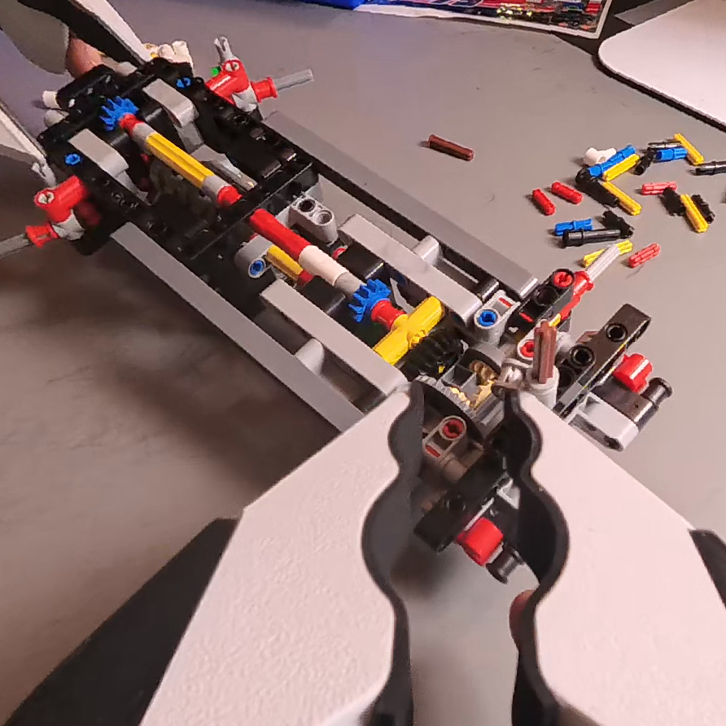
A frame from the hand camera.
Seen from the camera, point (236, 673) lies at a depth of 3 in.
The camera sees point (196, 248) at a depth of 9 in.
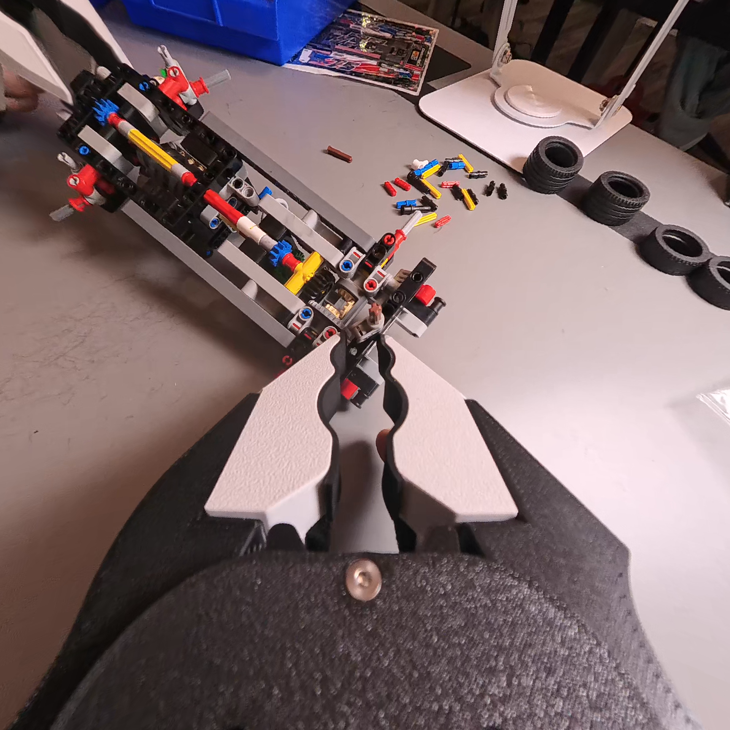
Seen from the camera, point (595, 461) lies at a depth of 7 in.
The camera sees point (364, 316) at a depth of 7 in.
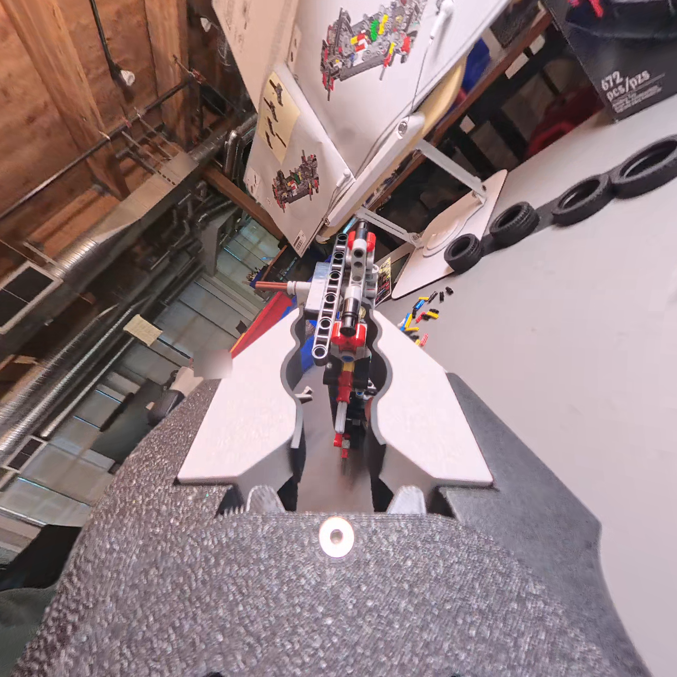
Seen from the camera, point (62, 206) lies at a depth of 137 in.
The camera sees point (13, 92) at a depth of 92 in.
